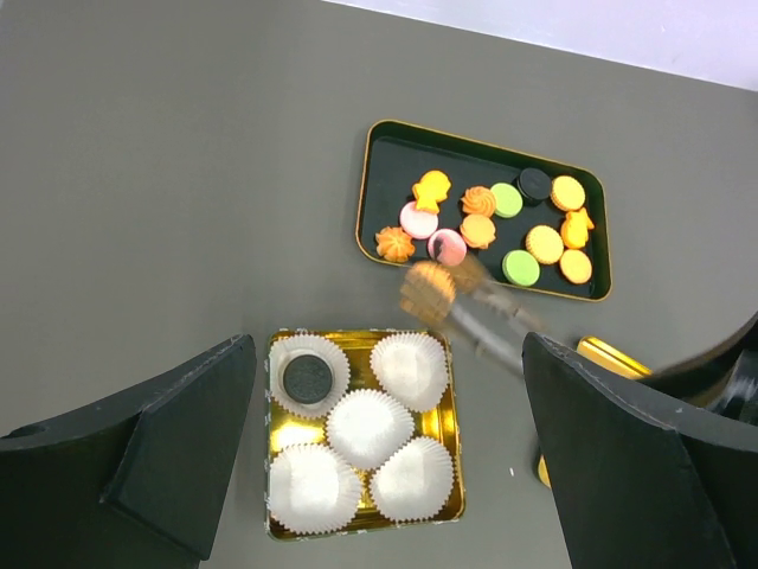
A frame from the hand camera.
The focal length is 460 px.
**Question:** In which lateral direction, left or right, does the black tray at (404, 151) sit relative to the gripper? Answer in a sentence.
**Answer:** With respect to the fingers, the black tray at (404, 151) is located on the right.

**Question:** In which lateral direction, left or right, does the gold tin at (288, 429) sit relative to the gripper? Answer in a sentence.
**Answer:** With respect to the fingers, the gold tin at (288, 429) is located on the left.

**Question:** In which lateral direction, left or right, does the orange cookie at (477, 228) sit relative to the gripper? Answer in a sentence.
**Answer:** With respect to the fingers, the orange cookie at (477, 228) is located on the right.

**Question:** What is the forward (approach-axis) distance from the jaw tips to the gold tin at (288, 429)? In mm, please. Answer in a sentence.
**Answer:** The gripper's remaining advance to be level with the gold tin at (288, 429) is 87 mm.

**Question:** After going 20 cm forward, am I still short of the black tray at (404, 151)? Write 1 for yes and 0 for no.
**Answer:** 1

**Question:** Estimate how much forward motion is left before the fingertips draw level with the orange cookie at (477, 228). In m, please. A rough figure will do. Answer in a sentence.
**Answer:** Counting only the direction the gripper points, the orange cookie at (477, 228) is ahead of the jaw tips by 0.31 m.

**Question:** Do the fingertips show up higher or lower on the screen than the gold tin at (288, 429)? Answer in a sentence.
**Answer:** In the image, the fingertips appear higher than the gold tin at (288, 429).

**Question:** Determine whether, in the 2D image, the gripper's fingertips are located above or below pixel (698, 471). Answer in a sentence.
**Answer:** The gripper's fingertips appear above pixel (698, 471) in the 2D image.

